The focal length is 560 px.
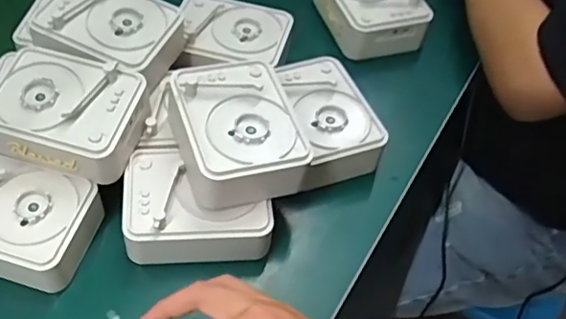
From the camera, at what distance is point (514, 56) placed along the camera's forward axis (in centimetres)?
59.0

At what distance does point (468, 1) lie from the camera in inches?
27.00

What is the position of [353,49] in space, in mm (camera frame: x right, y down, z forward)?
(77, -122, 655)

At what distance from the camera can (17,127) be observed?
1.457 ft

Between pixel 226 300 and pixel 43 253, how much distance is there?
16.1 centimetres

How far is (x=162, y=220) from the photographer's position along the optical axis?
441 millimetres

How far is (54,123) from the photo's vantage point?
1.462 ft

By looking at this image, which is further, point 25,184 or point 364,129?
point 364,129

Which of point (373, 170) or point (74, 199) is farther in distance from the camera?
point (373, 170)

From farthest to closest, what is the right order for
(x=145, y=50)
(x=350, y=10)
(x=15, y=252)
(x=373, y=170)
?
1. (x=350, y=10)
2. (x=373, y=170)
3. (x=145, y=50)
4. (x=15, y=252)

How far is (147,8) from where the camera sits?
0.538 metres

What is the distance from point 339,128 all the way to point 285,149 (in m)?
0.098

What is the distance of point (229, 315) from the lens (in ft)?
1.204

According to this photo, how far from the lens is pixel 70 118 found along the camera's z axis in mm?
445

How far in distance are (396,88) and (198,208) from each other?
0.307m

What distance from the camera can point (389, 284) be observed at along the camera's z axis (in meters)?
0.722

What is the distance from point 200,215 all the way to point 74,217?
105mm

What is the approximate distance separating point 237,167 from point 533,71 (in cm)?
30.9

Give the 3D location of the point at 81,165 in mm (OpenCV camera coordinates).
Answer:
(-167, 4, 449)

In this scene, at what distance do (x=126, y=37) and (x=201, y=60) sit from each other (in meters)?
0.095

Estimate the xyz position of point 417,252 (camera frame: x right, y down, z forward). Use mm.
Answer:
(165, 117, 714)

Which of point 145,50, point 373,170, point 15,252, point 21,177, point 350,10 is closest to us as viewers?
point 15,252

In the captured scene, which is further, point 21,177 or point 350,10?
point 350,10
